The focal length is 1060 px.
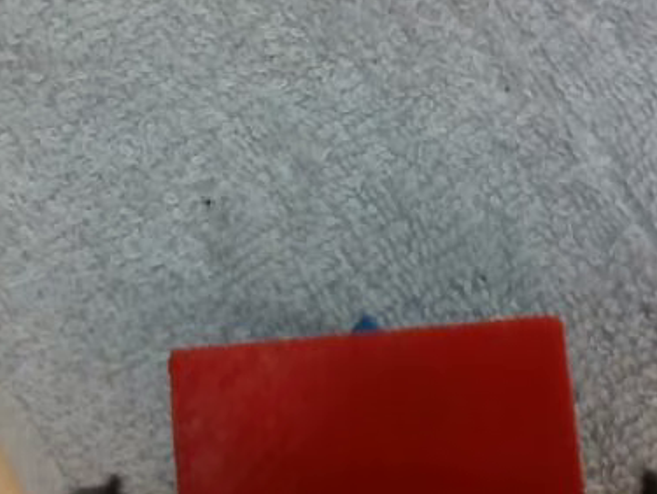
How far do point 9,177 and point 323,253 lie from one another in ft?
0.184

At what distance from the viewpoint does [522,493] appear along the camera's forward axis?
0.099m

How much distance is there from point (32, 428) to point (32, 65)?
0.207ft

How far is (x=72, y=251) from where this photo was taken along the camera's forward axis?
0.184 meters

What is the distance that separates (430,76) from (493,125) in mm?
14

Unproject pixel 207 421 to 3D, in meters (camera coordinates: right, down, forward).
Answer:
(-0.011, 0.017, 0.101)

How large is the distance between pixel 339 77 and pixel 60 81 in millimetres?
49

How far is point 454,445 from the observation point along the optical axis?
0.327 feet

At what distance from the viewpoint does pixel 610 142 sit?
186 millimetres

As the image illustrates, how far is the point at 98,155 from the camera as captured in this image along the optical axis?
0.611ft

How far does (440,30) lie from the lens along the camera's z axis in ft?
0.621

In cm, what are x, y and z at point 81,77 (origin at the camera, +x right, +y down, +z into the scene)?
(-4.3, -3.0, 18.8)

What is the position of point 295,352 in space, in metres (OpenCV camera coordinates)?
(-0.003, 0.010, 0.102)

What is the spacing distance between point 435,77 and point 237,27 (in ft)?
0.119

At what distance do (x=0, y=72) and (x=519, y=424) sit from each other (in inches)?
4.93

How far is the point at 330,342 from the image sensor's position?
10.2 cm

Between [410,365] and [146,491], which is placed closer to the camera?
[410,365]

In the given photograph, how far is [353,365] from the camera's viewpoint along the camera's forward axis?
10.1 centimetres

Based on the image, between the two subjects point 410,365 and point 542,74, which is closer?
point 410,365

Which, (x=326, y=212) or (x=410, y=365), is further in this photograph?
(x=326, y=212)

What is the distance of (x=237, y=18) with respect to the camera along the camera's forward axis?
19.0 cm
